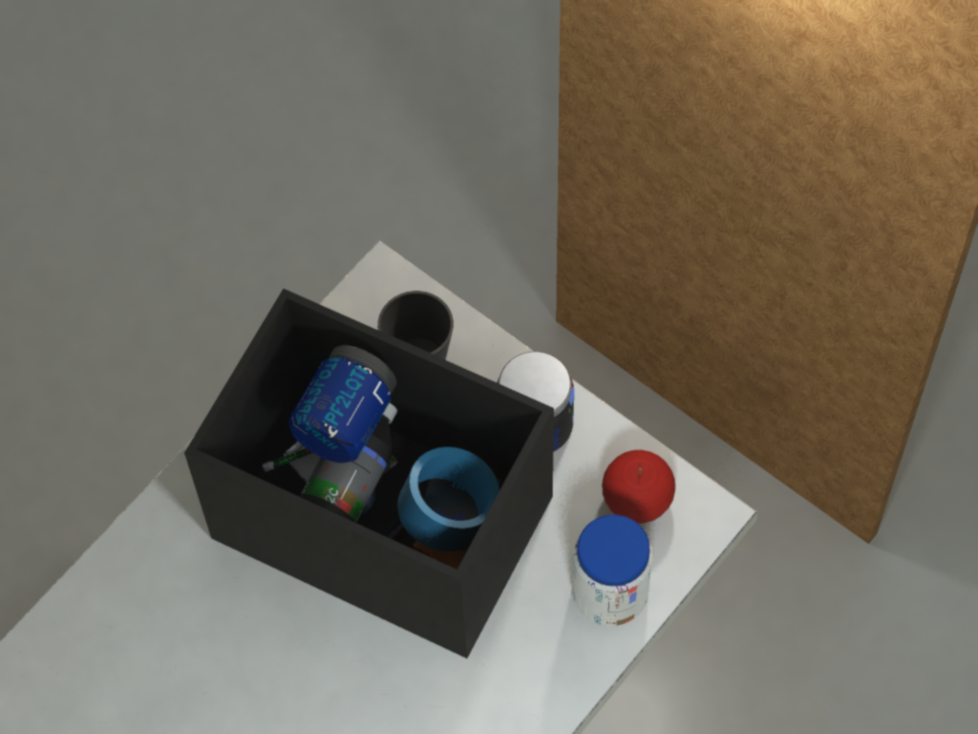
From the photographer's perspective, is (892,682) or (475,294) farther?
(475,294)

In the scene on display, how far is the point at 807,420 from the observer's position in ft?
10.398

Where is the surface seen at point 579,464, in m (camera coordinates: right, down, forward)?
(0.095, 0.104, 2.608)

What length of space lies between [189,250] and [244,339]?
6.61 inches

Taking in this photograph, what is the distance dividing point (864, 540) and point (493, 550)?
1058 millimetres

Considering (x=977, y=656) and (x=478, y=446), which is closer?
(x=478, y=446)

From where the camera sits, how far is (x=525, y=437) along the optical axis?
2.468 meters

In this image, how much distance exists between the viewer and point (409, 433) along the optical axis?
2608mm

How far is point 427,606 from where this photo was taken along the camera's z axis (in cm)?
243.1

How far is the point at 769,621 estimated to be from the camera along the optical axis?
3.288 metres

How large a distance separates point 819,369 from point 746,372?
16.9 cm

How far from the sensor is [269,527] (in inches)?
96.55

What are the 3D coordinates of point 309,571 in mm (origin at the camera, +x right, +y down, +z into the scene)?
(-183, 208, 2513)

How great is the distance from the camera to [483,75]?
3.675 meters

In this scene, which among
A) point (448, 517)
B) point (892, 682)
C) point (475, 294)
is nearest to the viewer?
point (448, 517)

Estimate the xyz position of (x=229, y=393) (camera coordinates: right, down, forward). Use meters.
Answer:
(-0.253, 0.026, 2.409)

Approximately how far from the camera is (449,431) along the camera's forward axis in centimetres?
255.1

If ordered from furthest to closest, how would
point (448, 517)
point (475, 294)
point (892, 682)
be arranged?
point (475, 294) > point (892, 682) > point (448, 517)

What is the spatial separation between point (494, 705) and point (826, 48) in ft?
2.436

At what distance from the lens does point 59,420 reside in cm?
343.7

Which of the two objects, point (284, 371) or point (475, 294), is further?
point (475, 294)

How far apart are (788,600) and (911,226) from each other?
0.818 meters

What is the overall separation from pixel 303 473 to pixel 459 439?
0.548 ft
